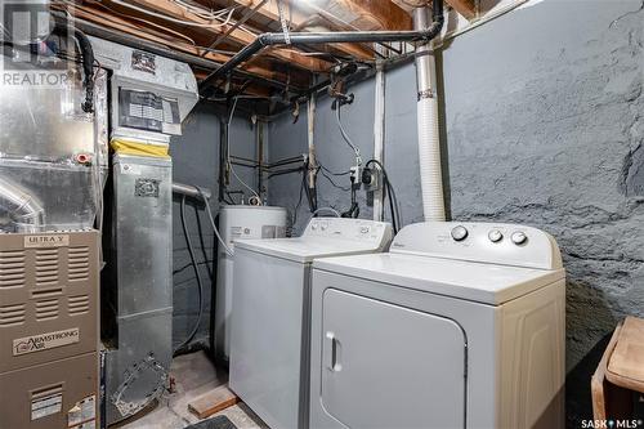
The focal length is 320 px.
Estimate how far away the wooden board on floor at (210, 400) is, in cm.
188.1
